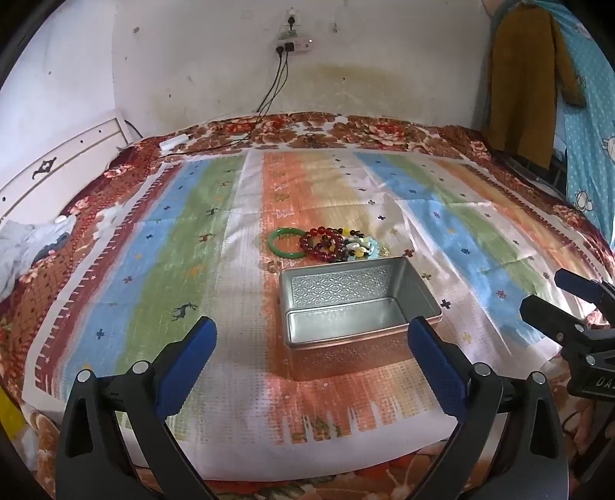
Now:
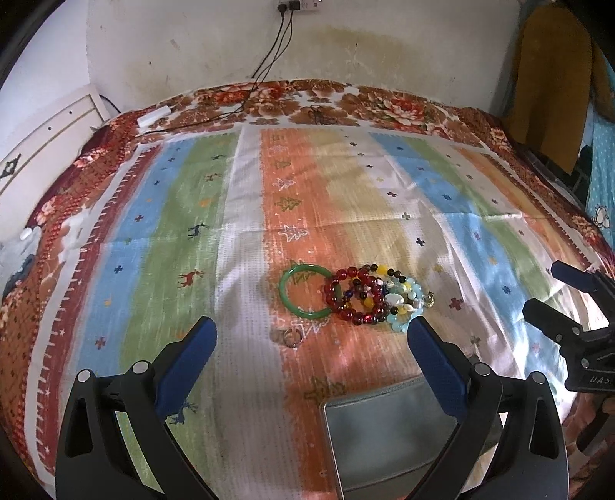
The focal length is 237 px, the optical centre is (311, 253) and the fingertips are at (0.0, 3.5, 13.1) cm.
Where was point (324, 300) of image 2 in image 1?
[299, 247]
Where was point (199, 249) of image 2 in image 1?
[213, 222]
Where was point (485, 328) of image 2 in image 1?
[436, 269]
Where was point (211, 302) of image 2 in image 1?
[219, 249]
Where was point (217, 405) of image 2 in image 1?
[212, 304]
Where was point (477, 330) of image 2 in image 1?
[428, 270]
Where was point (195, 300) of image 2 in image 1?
[207, 249]
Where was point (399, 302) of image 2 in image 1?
[355, 246]
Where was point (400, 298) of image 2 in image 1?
[356, 244]
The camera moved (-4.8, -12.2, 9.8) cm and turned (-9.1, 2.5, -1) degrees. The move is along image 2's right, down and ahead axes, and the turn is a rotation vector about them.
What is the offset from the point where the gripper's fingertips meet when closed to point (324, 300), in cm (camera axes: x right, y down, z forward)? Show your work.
Match in image 1: (299, 247)
Lens distortion: small
Without the rotation = (299, 247) rotated by (9.1, -2.5, 1) degrees = (289, 208)
Parallax in y = 208 − 300 = -92 px
Pixels from centre = 208 − 253 = -45 px
Depth = (focal length × move down − pixels from centre × move ahead) ÷ parallax = (237 × (-12.2) − (-45) × 9.8) ÷ (-92) = (-2891.4 − (-441)) ÷ (-92) = -2450.4 ÷ (-92) = 26.6 cm
Right of the camera = (x − centre x) × depth ÷ focal length = (324 − 311) × 26.6 ÷ 237 = 1.5 cm
Down from the camera = (y − centre y) × depth ÷ focal length = (300 − 253) × 26.6 ÷ 237 = 5.3 cm
Offset = (right, down, depth) − fingertips = (1.5, 5.3, 26.6) − (0.0, 3.5, 13.1) = (1.5, 1.8, 13.5) cm
If I closed now, would that point be between the fingertips? no
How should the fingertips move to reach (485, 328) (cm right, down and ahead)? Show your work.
Match in image 1: (436, 269)
Lens distortion: too large to triangulate
Depth by eye ≈ 23.3 cm
Right of the camera ≈ 22.4 cm
Down from the camera ≈ 9.6 cm
Offset = (right, down, depth) − fingertips = (22.4, 9.6, 23.3) − (0.0, 3.5, 13.1) = (22.4, 6.1, 10.2) cm
If I closed now, would that point be between the fingertips? no
